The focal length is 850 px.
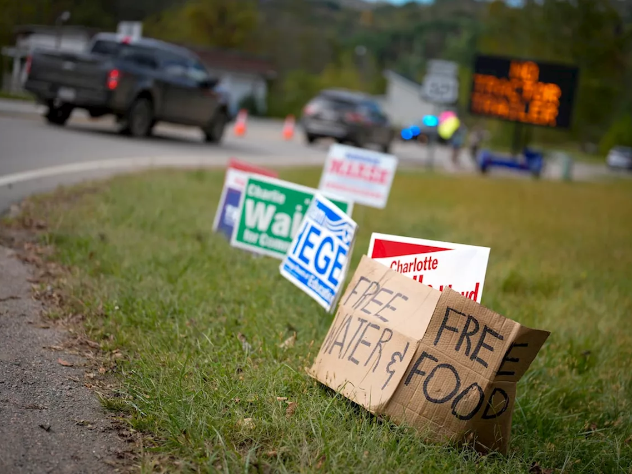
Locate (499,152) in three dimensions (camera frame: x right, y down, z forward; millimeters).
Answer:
(11906, -5467, 54982)

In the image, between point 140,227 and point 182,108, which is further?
point 182,108

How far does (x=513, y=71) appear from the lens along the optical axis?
1048 inches

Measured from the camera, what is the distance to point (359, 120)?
25398mm

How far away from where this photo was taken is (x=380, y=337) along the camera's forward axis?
13.3 feet

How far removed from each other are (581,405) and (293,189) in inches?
116

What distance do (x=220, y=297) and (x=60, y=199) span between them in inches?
146

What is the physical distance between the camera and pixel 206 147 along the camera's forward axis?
19.3 metres

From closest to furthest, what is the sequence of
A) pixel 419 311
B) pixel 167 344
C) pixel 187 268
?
pixel 419 311, pixel 167 344, pixel 187 268

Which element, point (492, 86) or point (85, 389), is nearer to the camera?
point (85, 389)

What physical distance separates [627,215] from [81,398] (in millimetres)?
17014

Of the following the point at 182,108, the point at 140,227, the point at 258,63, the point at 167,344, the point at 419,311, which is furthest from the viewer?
the point at 258,63

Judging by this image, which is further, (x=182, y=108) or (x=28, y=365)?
(x=182, y=108)

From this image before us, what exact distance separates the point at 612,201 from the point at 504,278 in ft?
49.9

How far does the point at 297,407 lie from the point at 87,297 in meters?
2.06

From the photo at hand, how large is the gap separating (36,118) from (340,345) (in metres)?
15.7

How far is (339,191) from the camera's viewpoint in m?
9.08

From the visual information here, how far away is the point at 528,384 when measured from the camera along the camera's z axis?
206 inches

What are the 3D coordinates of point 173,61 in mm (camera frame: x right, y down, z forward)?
(-3023, -3720, 18099)

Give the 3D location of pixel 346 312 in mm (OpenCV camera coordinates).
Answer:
(157, 384, 4358)

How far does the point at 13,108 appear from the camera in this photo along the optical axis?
63.4 feet

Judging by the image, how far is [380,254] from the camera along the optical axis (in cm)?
456

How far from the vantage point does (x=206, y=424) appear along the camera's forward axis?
365cm
